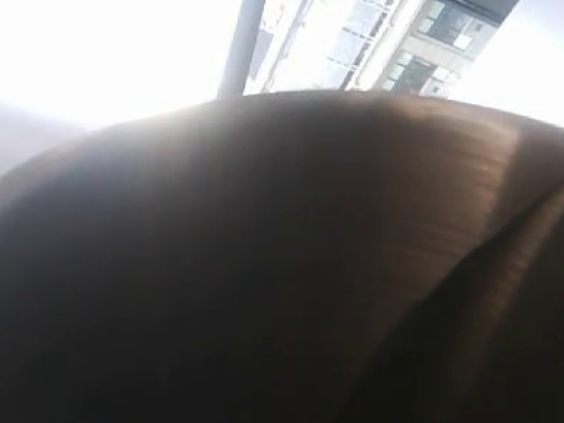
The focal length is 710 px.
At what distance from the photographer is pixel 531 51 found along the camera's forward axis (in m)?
0.58

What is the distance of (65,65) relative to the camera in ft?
6.85

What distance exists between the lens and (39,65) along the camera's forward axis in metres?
2.09

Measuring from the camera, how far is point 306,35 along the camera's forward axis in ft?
8.18
